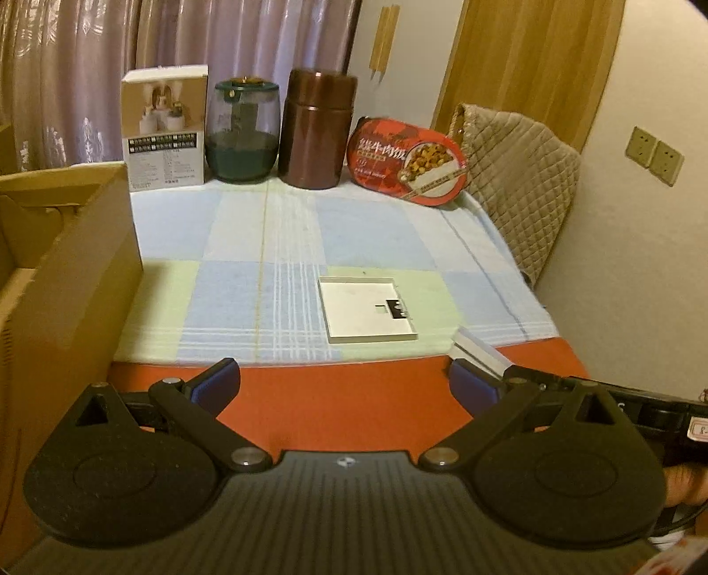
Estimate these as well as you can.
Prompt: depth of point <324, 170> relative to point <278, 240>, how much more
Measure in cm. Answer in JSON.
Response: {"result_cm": 11.3}

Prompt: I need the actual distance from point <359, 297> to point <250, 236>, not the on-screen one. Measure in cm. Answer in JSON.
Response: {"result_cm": 15.8}

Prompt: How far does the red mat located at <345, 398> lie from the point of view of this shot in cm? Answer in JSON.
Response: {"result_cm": 25.6}

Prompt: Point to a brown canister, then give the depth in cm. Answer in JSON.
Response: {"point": [318, 128], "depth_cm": 46.9}

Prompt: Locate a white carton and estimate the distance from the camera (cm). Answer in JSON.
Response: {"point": [163, 128], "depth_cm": 39.0}

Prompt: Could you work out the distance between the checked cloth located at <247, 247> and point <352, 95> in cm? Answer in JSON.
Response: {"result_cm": 29.1}

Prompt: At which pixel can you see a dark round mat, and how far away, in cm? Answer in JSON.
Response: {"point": null, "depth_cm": null}

